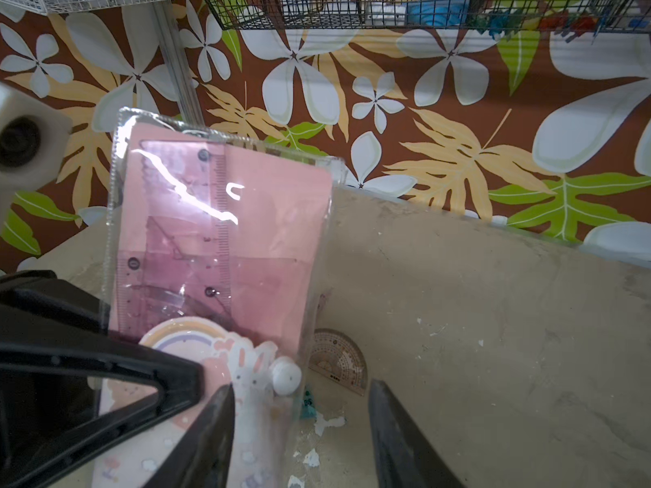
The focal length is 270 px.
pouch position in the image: (274, 220)
